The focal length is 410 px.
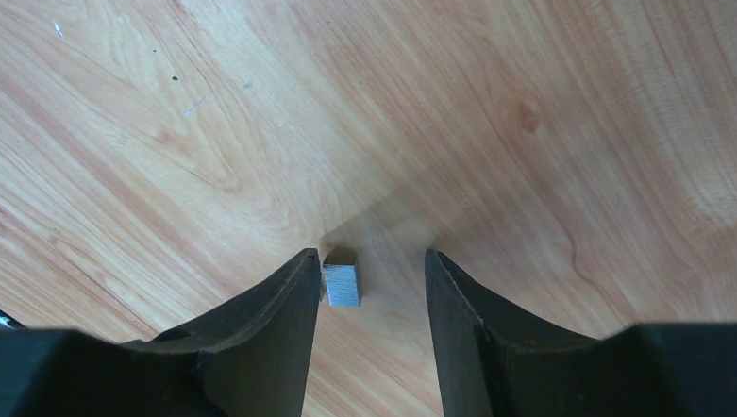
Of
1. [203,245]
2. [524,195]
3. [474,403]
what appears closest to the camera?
[474,403]

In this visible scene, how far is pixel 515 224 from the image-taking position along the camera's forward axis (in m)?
0.137

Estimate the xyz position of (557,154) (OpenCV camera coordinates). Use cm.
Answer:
(5.8, -1.7, 12.2)

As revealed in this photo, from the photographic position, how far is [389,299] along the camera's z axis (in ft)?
0.538

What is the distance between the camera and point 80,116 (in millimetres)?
143

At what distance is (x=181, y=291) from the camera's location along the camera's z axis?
18.2 centimetres

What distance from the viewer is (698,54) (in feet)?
0.335

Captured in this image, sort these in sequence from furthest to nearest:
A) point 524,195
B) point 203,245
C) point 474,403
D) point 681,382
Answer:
point 203,245 → point 524,195 → point 474,403 → point 681,382

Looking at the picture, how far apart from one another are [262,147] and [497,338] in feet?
0.328

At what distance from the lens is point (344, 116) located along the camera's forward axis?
0.127 meters

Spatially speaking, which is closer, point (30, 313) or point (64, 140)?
point (64, 140)

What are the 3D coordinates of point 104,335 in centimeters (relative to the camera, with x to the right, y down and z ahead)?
(-13.7, 6.6, 21.0)

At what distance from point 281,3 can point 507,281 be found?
0.392 feet

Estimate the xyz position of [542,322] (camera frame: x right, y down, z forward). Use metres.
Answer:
(0.035, 0.023, 0.080)

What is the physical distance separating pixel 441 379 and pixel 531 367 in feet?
0.253

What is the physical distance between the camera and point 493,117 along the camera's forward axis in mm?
119

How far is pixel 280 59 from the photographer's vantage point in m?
0.121

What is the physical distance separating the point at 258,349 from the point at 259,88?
84 mm

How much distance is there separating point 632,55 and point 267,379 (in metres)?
0.119

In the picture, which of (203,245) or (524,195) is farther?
(203,245)

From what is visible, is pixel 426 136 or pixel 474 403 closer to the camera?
pixel 474 403

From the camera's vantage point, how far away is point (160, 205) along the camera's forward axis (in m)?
0.158

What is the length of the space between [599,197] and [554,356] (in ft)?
0.332
